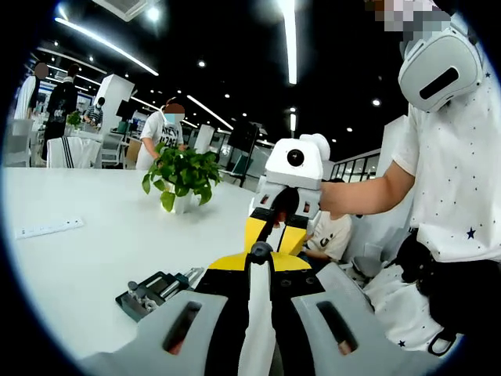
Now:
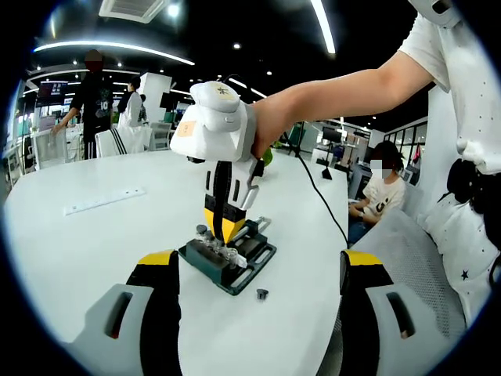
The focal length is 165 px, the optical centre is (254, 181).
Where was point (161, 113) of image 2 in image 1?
[116, 121]
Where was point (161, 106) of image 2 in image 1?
[117, 114]
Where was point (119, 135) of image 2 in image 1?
[69, 147]
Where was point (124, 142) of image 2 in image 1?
[72, 155]
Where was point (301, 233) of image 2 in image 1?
hidden
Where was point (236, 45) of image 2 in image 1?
[201, 63]
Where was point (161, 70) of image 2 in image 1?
[126, 75]
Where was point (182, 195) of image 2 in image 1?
[118, 232]
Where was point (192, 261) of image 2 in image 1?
[129, 313]
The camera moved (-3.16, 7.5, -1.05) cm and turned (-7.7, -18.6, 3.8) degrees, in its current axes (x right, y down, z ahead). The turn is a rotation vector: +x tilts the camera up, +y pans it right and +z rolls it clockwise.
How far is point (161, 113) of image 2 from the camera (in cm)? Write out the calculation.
Match in image 1: (116, 121)
Lens distortion: too large to triangulate
Estimated depth ≈ 438.3 cm
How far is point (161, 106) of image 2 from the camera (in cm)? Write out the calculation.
Match in image 1: (117, 114)
Lens distortion: too large to triangulate
Estimated depth ≈ 329.9 cm
